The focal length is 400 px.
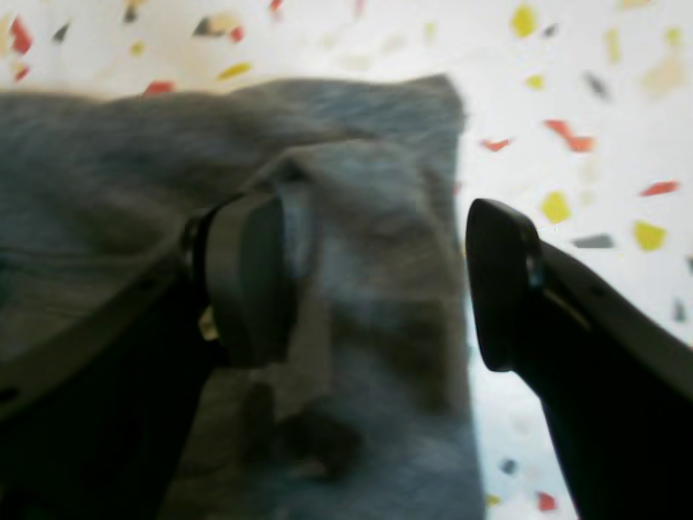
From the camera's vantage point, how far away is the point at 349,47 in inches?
5.98

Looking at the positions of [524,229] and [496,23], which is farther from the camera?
[496,23]

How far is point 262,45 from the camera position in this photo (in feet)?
0.509

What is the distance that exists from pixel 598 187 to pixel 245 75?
14.3cm

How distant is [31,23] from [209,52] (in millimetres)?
74

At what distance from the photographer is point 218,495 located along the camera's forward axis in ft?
0.491

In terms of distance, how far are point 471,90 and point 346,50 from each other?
0.165ft

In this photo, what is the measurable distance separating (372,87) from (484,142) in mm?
47

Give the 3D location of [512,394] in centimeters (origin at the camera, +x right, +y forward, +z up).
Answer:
(6.6, 15.3, -5.3)

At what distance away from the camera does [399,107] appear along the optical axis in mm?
137

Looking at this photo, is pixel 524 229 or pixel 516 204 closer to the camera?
pixel 524 229

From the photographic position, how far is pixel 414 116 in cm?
13.9

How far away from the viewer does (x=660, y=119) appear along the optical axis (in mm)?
141

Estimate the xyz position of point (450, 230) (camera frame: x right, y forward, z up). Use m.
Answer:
(0.035, 0.132, 0.010)

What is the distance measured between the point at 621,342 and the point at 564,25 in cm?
13.7

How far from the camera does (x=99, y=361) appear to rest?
64mm

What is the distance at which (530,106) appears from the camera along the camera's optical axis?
0.146 metres

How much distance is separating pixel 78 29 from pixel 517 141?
0.178 metres

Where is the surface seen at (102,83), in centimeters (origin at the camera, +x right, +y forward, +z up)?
(-9.6, 16.2, 7.0)

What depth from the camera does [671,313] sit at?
14.4cm

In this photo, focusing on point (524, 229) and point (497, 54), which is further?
point (497, 54)
